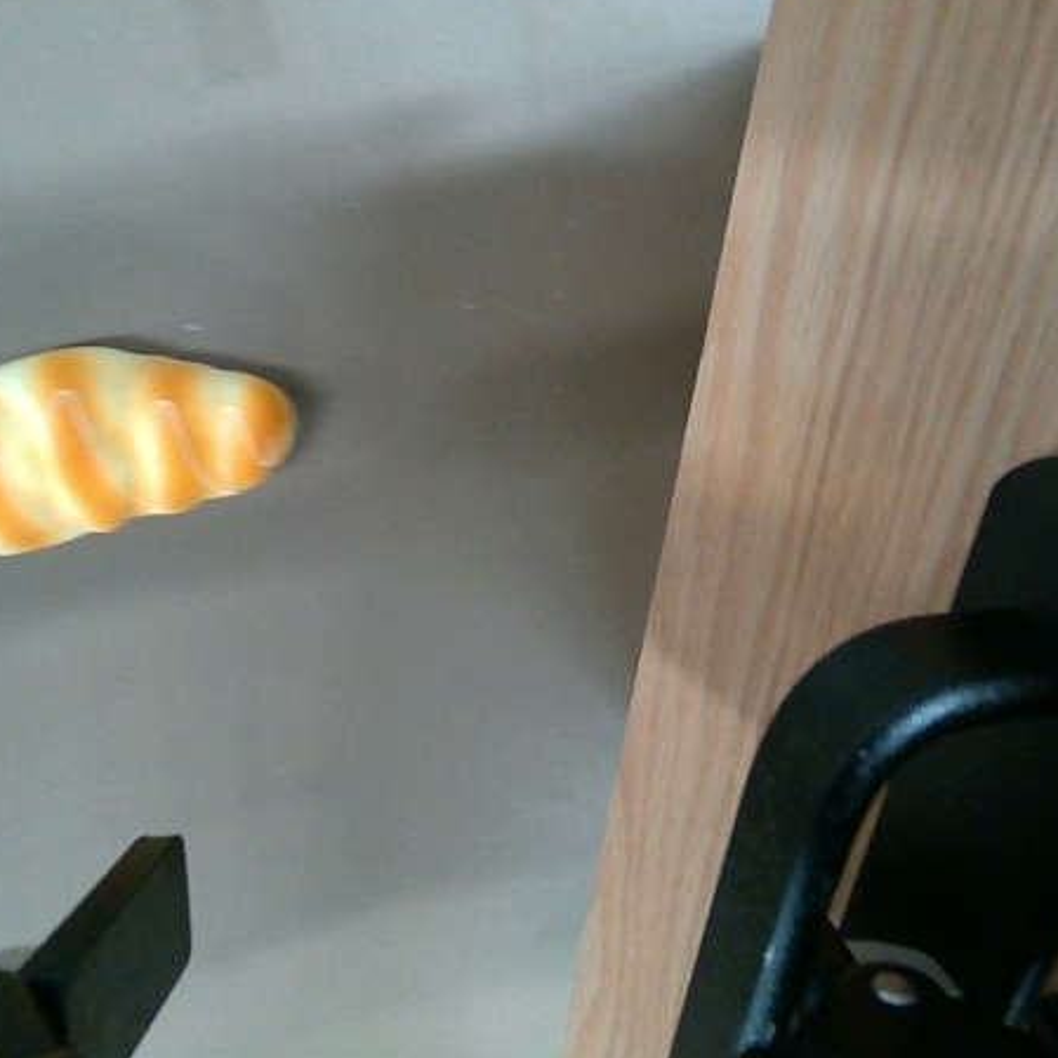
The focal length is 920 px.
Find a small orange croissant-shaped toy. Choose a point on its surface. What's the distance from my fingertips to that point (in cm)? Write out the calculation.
Where the fingertips would meet: at (450, 803), depth ≈ 16.3 cm
Small orange croissant-shaped toy: at (69, 444), depth ≈ 28.4 cm
Forward = object depth − fingertip depth = 28.4 − 16.3 = 12.1 cm
Right of the fingertips ≈ -12.8 cm
Down from the fingertips ≈ -7.3 cm
Total distance = √(forward² + right² + down²) = √(12.1² + (-12.8)² + (-7.3)²) = 19.1 cm
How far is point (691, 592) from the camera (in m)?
0.193
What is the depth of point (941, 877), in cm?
12.7
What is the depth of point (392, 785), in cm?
41.9
